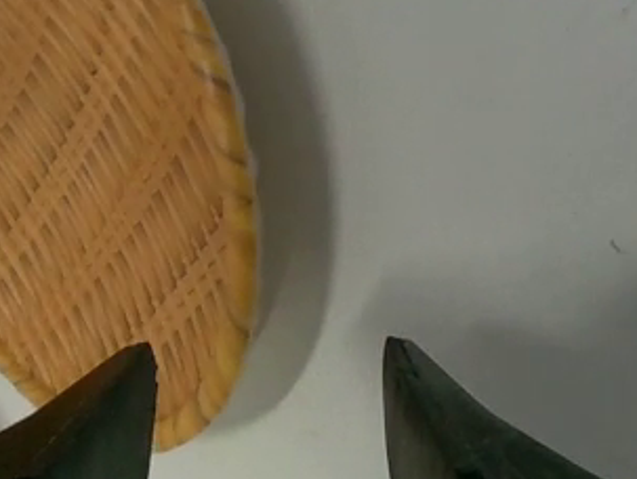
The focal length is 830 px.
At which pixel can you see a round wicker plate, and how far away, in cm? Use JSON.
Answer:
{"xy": [51, 141], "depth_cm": 23.6}

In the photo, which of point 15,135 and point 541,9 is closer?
point 541,9

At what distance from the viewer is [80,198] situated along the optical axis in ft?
0.766

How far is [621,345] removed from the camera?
14.8cm

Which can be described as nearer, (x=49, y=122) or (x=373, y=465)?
(x=373, y=465)

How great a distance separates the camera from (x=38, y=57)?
0.744ft

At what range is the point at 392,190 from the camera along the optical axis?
6.72 inches

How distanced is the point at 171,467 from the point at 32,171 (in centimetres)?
10.4

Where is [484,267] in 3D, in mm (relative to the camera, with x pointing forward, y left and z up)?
(162, -32, -6)

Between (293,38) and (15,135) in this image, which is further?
(15,135)

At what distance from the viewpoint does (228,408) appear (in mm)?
236

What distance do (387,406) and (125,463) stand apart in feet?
0.162

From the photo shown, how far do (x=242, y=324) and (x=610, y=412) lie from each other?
0.076 meters

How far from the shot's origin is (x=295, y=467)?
224 mm

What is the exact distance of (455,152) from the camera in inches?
6.23

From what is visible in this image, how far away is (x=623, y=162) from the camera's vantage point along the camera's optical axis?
137mm

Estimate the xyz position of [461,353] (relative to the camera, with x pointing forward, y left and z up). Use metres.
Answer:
(0.172, -0.029, -0.024)

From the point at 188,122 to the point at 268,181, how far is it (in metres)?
0.024
